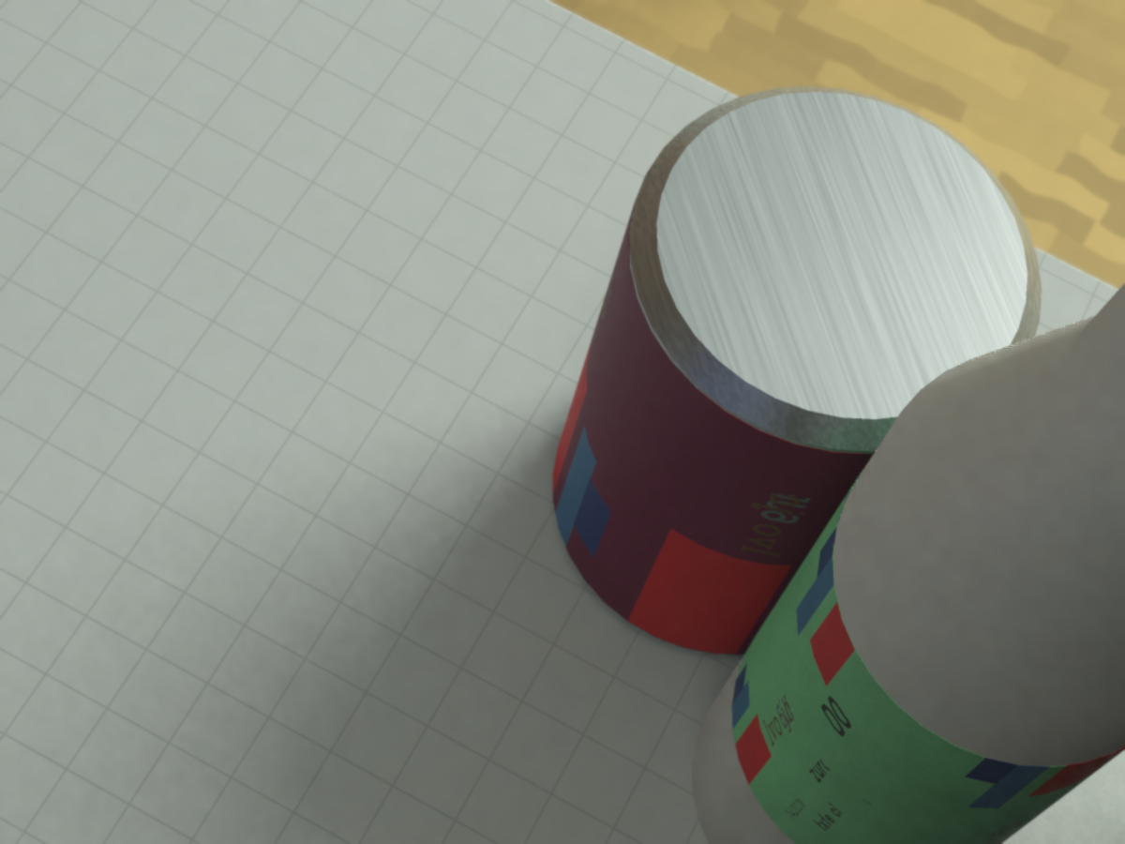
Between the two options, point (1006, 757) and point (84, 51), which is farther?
point (84, 51)

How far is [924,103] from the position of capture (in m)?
1.284

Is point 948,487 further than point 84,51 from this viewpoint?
No

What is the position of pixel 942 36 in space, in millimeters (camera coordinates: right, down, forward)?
(249, -253, 1310)

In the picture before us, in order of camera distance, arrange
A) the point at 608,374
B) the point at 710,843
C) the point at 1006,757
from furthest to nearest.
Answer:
1. the point at 710,843
2. the point at 608,374
3. the point at 1006,757

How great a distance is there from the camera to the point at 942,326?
343mm

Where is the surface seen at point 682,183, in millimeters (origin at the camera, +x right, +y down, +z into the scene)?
(21, -42, 348)

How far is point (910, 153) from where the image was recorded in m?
0.358

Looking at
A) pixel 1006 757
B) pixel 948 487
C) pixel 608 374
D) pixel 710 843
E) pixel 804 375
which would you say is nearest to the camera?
pixel 948 487

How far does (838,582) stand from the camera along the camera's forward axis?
31.1 cm

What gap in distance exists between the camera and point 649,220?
346mm

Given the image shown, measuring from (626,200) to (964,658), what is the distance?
0.711ft

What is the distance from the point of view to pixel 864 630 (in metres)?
0.303

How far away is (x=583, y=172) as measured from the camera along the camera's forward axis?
1.573ft

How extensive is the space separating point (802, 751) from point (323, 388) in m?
0.152

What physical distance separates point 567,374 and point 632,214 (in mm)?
108

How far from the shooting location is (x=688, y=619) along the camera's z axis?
41.0 cm

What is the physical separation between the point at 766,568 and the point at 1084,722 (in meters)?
0.103

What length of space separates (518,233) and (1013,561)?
22.0cm

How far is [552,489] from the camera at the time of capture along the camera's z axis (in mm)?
436

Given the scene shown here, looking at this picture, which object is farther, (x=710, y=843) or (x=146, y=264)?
(x=146, y=264)

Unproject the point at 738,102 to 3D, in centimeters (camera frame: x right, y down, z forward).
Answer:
(3.2, -5.8, 36.0)
